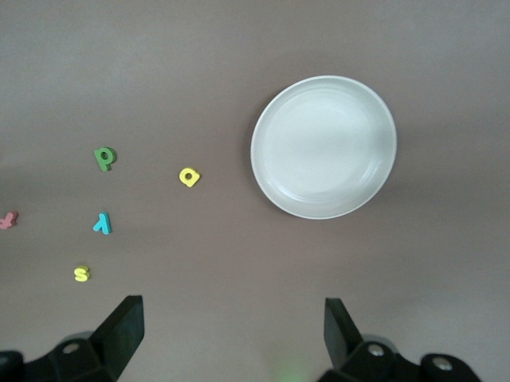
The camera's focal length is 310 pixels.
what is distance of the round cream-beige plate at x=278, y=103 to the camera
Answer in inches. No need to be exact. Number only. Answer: 16
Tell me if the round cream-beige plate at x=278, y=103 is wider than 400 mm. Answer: no
